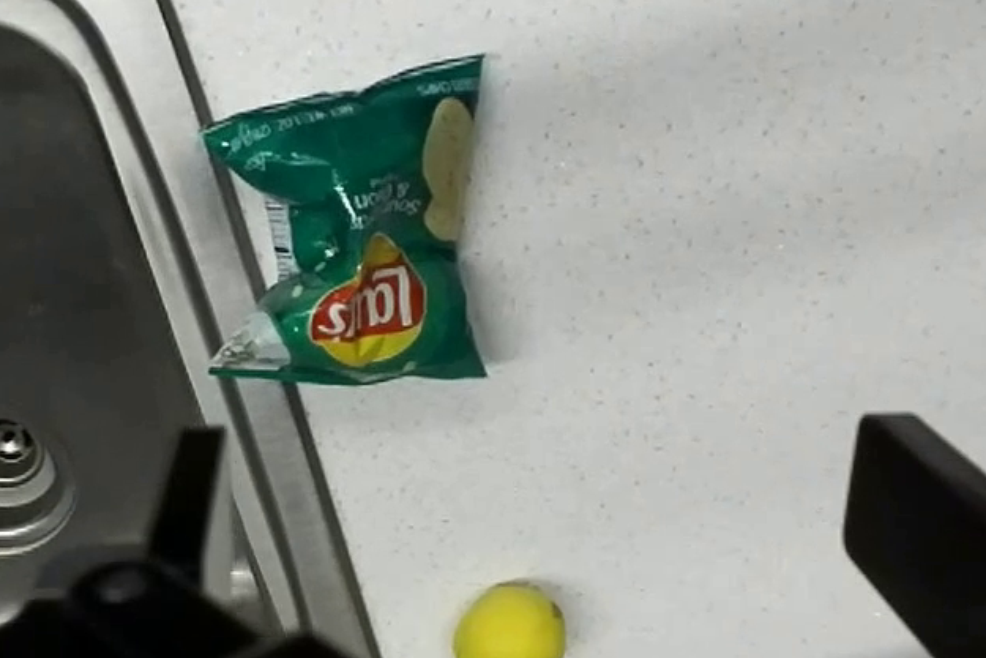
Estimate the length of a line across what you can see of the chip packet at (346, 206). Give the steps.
Physical span ≈ 12.8 cm
Edge pixels: (342, 92), (354, 386)
Span in the image = √((354 − 342)² + (386 − 92)²) = 294 px
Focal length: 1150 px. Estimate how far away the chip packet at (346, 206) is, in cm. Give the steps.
Distance from the camera = focal length × physical span / span in the image = 1150 × 12.8 / 294 = 50.1 cm
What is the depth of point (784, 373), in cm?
58.3
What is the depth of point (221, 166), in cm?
53.0
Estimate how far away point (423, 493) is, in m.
0.608
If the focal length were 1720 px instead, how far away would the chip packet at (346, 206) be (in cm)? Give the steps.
Distance from the camera = focal length × physical span / span in the image = 1720 × 12.8 / 294 = 74.9 cm
